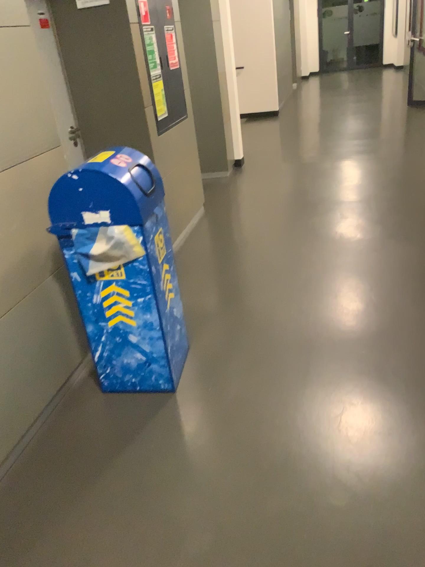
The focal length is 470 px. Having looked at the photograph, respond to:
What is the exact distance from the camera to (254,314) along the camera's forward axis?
2.71 m

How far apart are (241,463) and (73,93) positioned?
8.61 ft

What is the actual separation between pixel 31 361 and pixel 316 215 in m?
2.67

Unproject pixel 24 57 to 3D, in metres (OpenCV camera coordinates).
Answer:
(-0.78, -0.92, 1.98)

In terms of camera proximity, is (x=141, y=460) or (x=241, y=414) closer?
(x=141, y=460)

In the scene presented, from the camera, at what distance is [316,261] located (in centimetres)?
319

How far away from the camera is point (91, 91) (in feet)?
10.5

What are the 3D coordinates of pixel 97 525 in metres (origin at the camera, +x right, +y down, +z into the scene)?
(-0.39, 0.85, 1.63)

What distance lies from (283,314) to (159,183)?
3.56 ft

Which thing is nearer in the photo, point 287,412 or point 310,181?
point 287,412

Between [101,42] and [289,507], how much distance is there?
9.40ft

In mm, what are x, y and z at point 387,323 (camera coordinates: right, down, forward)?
(916, 240, 2471)

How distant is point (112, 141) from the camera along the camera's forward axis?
3.34 metres

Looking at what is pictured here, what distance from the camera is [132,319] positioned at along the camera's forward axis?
2076 mm

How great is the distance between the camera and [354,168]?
196 inches

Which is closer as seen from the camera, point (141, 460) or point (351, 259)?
point (141, 460)

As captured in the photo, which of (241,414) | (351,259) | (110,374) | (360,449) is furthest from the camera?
(351,259)

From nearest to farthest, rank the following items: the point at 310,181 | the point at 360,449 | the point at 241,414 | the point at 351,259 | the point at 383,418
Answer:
1. the point at 360,449
2. the point at 383,418
3. the point at 241,414
4. the point at 351,259
5. the point at 310,181

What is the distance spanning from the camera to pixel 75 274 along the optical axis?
203 centimetres

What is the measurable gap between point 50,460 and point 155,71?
266 cm

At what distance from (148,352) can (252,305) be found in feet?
2.79

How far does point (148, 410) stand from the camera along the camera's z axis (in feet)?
6.98

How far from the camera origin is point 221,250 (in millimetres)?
3549
